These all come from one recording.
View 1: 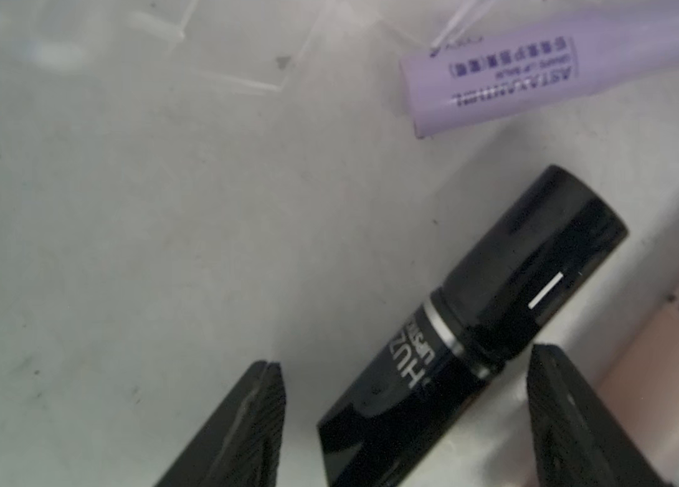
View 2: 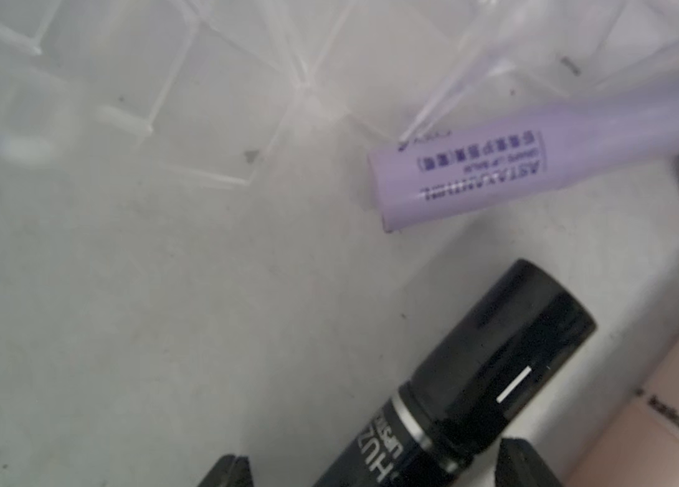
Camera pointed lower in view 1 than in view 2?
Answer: yes
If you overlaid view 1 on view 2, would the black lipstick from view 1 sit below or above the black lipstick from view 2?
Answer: above
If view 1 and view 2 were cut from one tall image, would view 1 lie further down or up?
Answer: down
